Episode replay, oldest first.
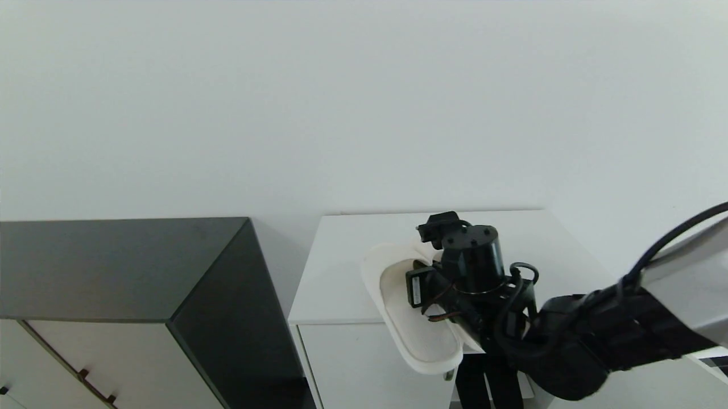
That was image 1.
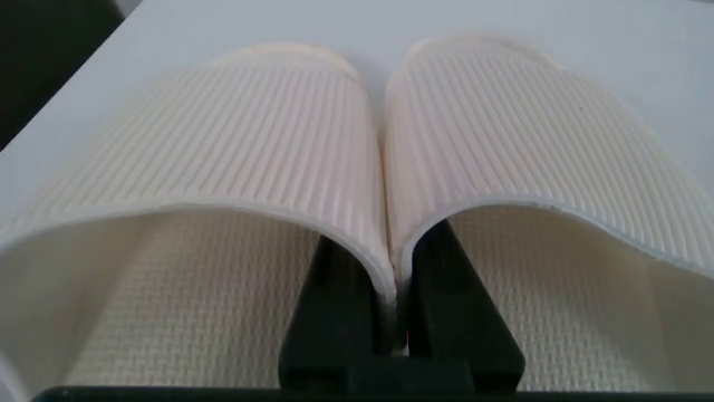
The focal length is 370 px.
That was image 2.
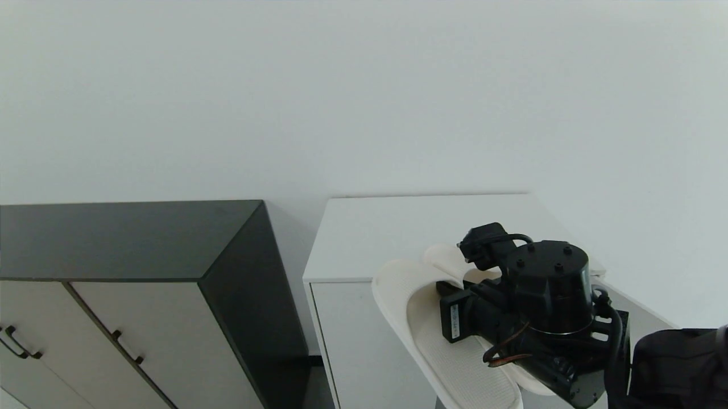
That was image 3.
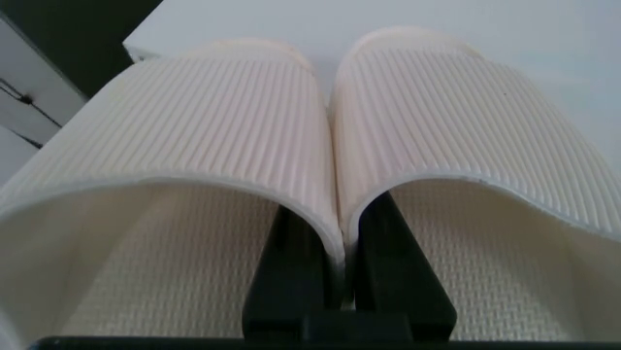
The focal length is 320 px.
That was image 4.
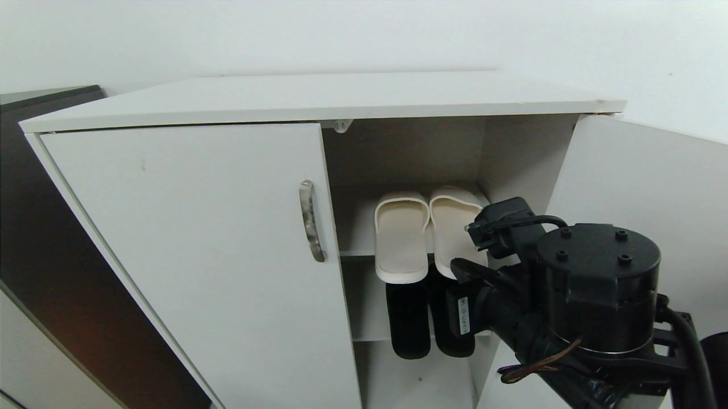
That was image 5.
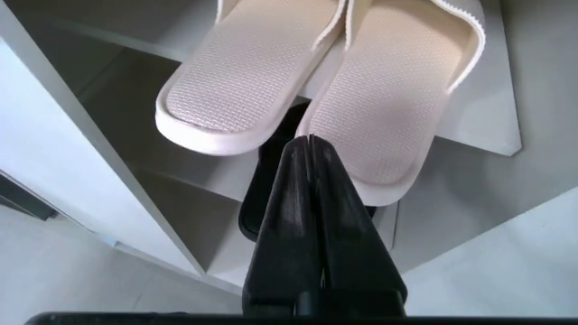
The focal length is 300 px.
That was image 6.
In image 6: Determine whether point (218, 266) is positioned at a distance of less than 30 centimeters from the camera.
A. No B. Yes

A.

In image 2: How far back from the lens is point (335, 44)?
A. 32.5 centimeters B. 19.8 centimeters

A.

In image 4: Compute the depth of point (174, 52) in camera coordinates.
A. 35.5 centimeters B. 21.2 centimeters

A.

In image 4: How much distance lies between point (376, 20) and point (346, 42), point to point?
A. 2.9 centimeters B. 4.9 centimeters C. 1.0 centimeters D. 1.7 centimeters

B.

